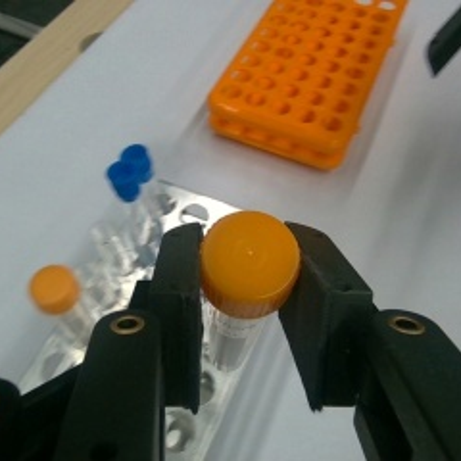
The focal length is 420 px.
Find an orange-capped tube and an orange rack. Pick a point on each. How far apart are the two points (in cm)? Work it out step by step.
Orange-capped tube: at (250, 250), depth ≈ 9.0 cm
Orange rack: at (289, 93), depth ≈ 36.7 cm
Difference across the image ≈ 14.1 cm
Depth difference = 36.7 - 9.0 = 27.7 cm
Distance = sqrt(difference across the image^2 + depth difference^2) = sqrt(14.1^2 + 27.7^2) = 31.1 cm
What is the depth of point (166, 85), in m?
0.435
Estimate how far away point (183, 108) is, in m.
0.417
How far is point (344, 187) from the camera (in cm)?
36.2
